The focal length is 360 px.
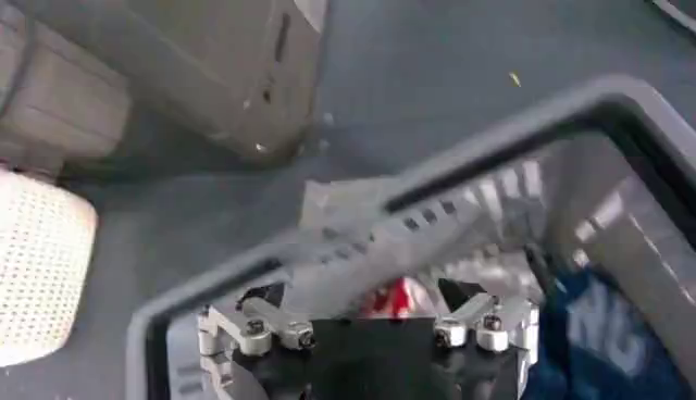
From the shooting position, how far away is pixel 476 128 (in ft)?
1.80
